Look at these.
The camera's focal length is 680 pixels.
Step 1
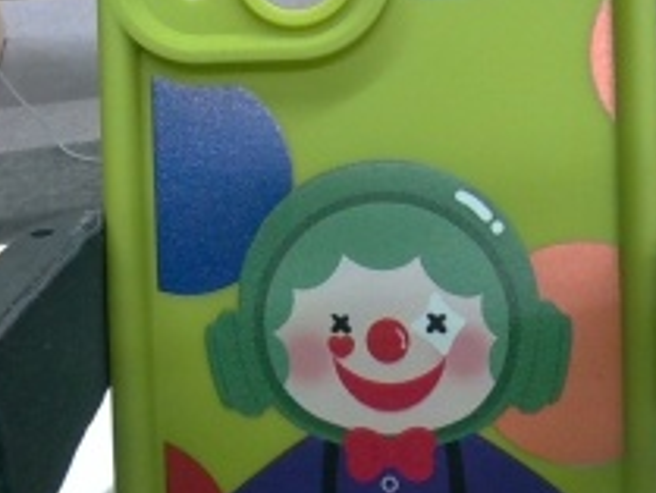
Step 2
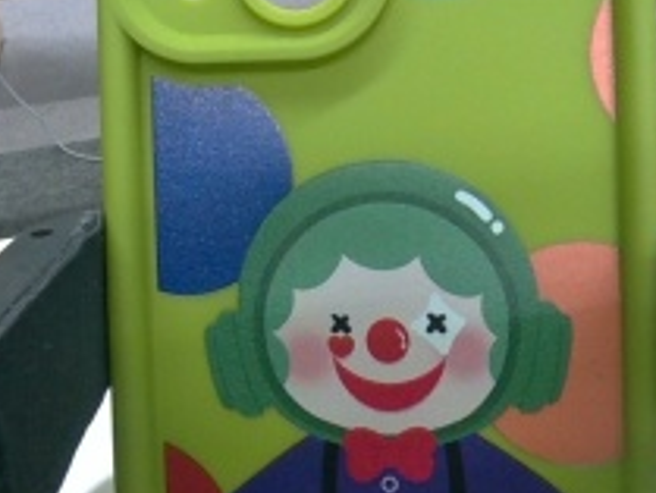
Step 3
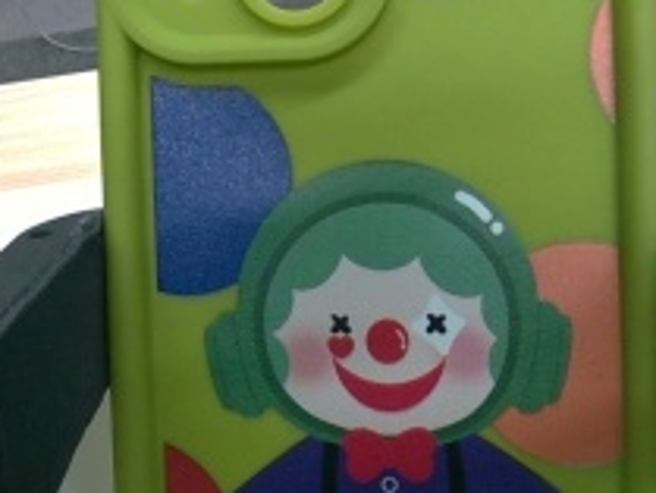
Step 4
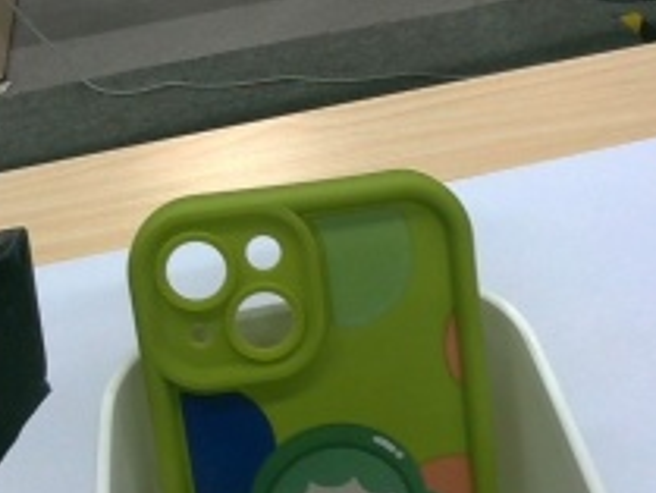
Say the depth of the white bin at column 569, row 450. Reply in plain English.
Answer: Looking through the camera, the white bin at column 569, row 450 is about 5.5 inches away.
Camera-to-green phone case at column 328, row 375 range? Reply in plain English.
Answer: Looking through the camera, the green phone case at column 328, row 375 is about 6.1 inches away.
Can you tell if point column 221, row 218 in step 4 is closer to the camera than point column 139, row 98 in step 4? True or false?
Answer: true
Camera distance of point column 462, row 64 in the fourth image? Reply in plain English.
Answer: The distance between the lens and point column 462, row 64 in the fourth image is 57.3 inches.
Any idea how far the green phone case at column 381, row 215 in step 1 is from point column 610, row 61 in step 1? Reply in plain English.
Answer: The green phone case at column 381, row 215 in step 1 and point column 610, row 61 in step 1 are 1.4 inches apart.
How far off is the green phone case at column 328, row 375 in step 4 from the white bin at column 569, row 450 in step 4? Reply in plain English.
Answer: Between the white bin at column 569, row 450 in step 4 and the green phone case at column 328, row 375 in step 4, the distance is 2.0 inches.
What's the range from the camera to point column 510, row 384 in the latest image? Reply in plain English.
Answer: Point column 510, row 384 in the latest image lies at roughly 6.3 inches from the camera.
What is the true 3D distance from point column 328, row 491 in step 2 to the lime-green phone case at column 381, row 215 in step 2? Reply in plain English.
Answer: The 3D distance between point column 328, row 491 in step 2 and the lime-green phone case at column 381, row 215 in step 2 comes to 1.5 inches.
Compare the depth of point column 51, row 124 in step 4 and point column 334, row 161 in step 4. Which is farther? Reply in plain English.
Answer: Comparing point column 51, row 124 in step 4 with point column 334, row 161 in step 4, the object at greater depth is point column 51, row 124 in step 4.
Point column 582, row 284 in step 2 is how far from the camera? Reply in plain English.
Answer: From where the picture was taken, point column 582, row 284 in step 2 is about 3.5 inches away.
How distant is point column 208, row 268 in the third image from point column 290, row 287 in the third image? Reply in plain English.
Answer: The segment joining point column 290, row 287 in the third image and point column 208, row 268 in the third image has a length of 0.4 inches.
